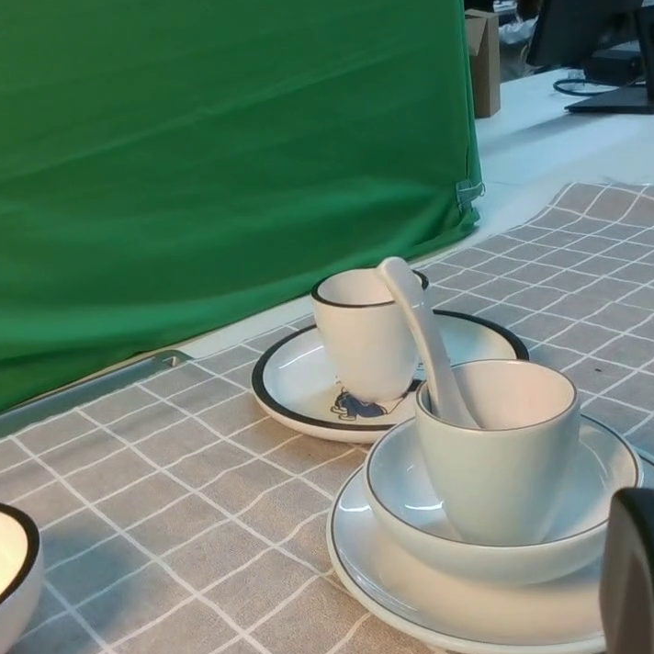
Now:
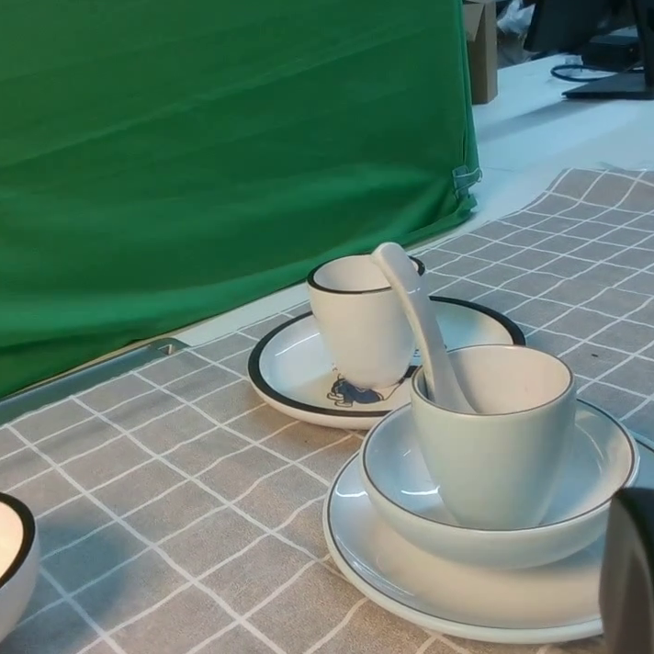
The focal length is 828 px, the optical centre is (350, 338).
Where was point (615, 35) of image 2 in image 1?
[618, 49]
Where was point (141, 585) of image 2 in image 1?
[145, 598]
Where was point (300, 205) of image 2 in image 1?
[304, 218]
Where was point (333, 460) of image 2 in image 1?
[337, 474]
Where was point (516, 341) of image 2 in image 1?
[520, 355]
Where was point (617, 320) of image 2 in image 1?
[620, 334]
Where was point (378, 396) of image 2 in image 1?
[382, 410]
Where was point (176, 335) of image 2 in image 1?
[180, 347]
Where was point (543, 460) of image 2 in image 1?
[547, 476]
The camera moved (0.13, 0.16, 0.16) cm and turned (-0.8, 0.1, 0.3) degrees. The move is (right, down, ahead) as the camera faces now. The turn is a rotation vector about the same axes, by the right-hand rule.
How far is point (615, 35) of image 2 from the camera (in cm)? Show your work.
Match in image 1: (618, 49)
Lens distortion: small
With the camera's turn undone = (618, 49) rotated by (0.8, -0.1, -0.3) degrees = (616, 35)
Shift in x = 616 − 615 = 1 px, too small to triangulate
Depth by eye ≈ 175.4 cm
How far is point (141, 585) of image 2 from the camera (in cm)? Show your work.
Match in image 1: (145, 598)
Lens distortion: small
With the camera's turn undone = (145, 598) rotated by (0.8, -0.1, -0.3) degrees = (146, 587)
Shift in x = 146 − 141 = 5 px, too small to triangulate
Depth by eye ≈ 40.2 cm
